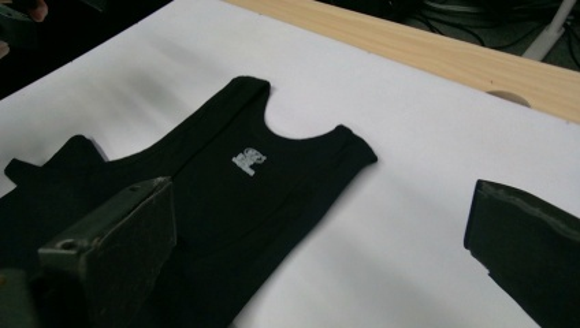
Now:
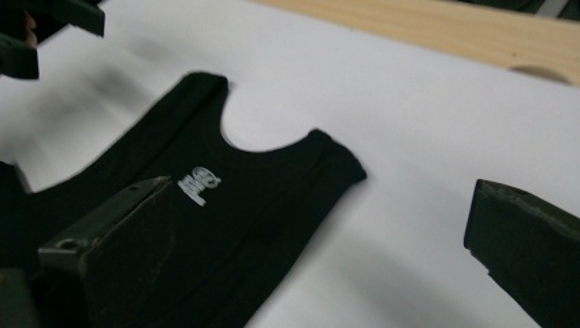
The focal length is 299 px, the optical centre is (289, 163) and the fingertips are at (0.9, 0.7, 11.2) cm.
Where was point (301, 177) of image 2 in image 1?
[329, 157]
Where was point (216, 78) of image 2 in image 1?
[261, 82]
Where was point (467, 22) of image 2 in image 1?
[458, 54]
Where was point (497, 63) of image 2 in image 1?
[478, 87]
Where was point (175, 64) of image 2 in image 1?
[224, 70]
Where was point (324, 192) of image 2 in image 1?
[346, 168]
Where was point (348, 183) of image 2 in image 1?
[363, 164]
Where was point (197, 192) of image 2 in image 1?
[248, 165]
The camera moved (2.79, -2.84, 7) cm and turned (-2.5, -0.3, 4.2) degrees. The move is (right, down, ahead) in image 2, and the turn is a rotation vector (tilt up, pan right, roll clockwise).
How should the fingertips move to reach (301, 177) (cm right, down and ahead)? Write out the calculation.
Same point in image 1: (329, 157)
Lens distortion: small
Corrected for the turn = (329, 157) rotated by (2.5, 0.3, -4.2) degrees = (330, 141)
Parallax in y = 141 − 177 = -36 px
Pixels from centre = 141 − 163 = -22 px
Depth = (focal length × move down − pixels from centre × move ahead) ÷ parallax = (299 × (-2.84) − (-22) × 7) ÷ (-36) = (-849.16 − (-154)) ÷ (-36) = -695.16 ÷ (-36) = 19.3 cm
Right of the camera = (x − centre x) × depth ÷ focal length = (301 − 289) × 19.3 ÷ 299 = 0.8 cm
Down from the camera = (y − centre y) × depth ÷ focal length = (177 − 163) × 19.3 ÷ 299 = 0.9 cm
From the fingertips = (right, down, depth) − fingertips = (0.8, 0.9, 19.3) − (0.9, 0.7, 11.2) = (-0.1, 0.2, 8.1) cm
Between the fingers? no
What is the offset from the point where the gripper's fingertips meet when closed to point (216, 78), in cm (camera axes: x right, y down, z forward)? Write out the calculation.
Same point in image 1: (261, 82)
Lens distortion: small
Corrected for the turn = (261, 82) rotated by (2.5, 0.3, -4.2) degrees = (256, 70)
Parallax in x = 256 − 216 = 40 px
Pixels from centre = 256 − 289 = -33 px
Depth = (focal length × move right − pixels from centre × move ahead) ÷ parallax = (299 × 2.79 − (-33) × 7) ÷ 40 = (834.21 − (-231)) ÷ 40 = 1065.21 ÷ 40 = 26.6 cm
Right of the camera = (x − centre x) × depth ÷ focal length = (216 − 289) × 26.6 ÷ 299 = -6.5 cm
Down from the camera = (y − centre y) × depth ÷ focal length = (78 − 163) × 26.6 ÷ 299 = -7.6 cm
From the fingertips = (right, down, depth) − fingertips = (-6.5, -7.6, 26.6) − (0.9, 0.7, 11.2) = (-7.4, -8.3, 15.4) cm
Between the fingers? no
